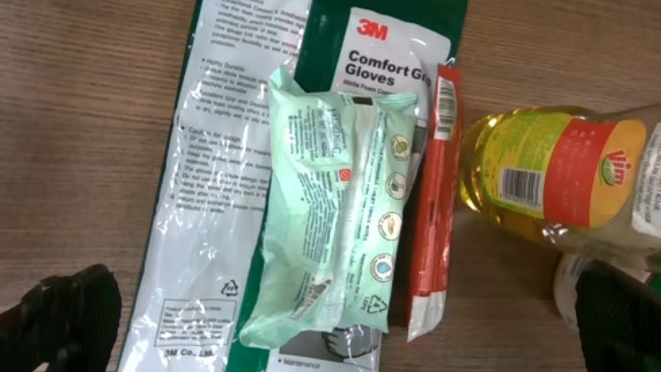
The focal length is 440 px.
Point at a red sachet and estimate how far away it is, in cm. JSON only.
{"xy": [435, 200], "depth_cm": 23.2}
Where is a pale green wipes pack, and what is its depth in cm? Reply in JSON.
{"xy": [335, 214], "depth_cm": 19.1}
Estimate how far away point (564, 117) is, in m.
0.19
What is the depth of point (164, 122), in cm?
21.7
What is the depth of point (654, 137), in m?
0.15
